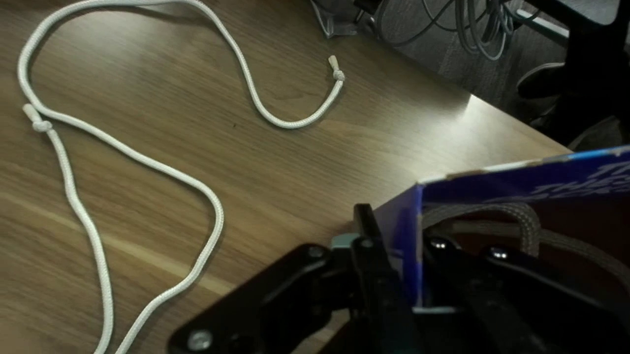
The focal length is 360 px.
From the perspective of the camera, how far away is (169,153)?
30.8cm

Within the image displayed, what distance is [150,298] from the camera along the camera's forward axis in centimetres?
28.4

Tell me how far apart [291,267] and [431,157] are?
0.28 metres

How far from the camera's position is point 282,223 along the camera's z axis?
12.49 inches

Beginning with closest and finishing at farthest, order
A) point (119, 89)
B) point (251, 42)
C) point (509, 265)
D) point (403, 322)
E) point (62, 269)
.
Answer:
point (403, 322) → point (509, 265) → point (62, 269) → point (119, 89) → point (251, 42)

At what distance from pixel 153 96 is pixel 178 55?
0.04 m

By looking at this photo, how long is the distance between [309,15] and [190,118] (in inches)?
6.19

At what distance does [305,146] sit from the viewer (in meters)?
0.34

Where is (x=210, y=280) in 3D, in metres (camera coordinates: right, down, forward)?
(-0.087, 0.083, 0.296)

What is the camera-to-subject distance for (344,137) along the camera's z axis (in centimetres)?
34.5

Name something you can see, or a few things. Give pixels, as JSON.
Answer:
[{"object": "white rope", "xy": [147, 161]}, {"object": "box", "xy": [512, 184]}]

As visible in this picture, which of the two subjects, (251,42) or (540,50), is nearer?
(251,42)

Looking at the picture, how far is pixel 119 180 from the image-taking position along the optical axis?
0.30 m

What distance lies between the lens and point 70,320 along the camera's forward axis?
27.0 centimetres

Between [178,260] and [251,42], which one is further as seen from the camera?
[251,42]

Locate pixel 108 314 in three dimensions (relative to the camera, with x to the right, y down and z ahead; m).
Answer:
(-0.157, 0.102, 0.273)

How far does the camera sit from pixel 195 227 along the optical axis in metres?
0.30

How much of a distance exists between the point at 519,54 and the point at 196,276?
144.0 cm
